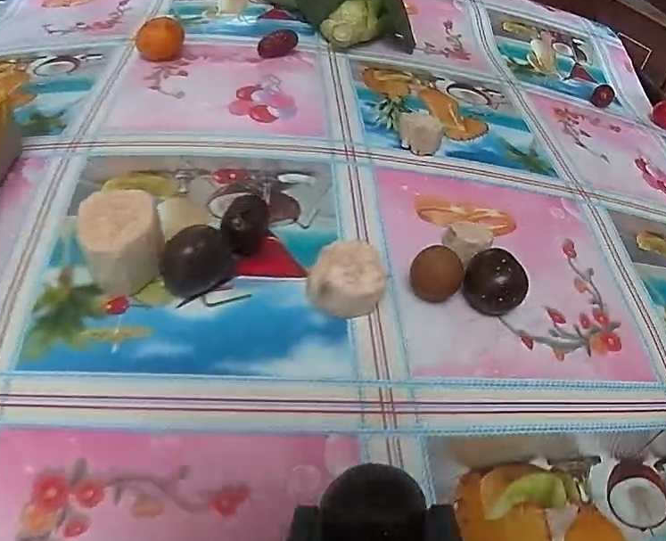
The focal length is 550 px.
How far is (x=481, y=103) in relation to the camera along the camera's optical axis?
37.0cm

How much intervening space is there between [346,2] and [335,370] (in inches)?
11.81

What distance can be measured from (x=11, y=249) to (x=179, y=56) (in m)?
0.197

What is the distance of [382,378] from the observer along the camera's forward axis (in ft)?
0.623

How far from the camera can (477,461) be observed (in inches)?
6.76

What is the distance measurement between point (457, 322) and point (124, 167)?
171 millimetres

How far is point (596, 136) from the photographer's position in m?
0.380

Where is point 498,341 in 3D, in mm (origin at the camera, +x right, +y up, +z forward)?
(67, -28, 212)

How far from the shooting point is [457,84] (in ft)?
1.266

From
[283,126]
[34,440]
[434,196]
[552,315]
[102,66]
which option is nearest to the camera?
[34,440]

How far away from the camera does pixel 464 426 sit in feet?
0.595

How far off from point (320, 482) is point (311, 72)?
0.278m

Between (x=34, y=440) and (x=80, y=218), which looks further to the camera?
(x=80, y=218)

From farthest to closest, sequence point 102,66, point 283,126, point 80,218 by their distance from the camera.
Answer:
point 102,66 → point 283,126 → point 80,218

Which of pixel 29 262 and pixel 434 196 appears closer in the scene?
pixel 29 262

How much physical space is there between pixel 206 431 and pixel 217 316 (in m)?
0.047

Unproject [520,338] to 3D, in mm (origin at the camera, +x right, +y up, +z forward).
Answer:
(77, -26, 216)

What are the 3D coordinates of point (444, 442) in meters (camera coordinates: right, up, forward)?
(0.038, -0.058, 0.175)

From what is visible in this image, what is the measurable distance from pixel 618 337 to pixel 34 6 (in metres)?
0.524

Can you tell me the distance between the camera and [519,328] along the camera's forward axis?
0.721ft

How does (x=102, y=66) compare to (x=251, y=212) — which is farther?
(x=102, y=66)

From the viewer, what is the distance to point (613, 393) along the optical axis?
0.204m

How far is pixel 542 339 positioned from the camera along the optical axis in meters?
0.218
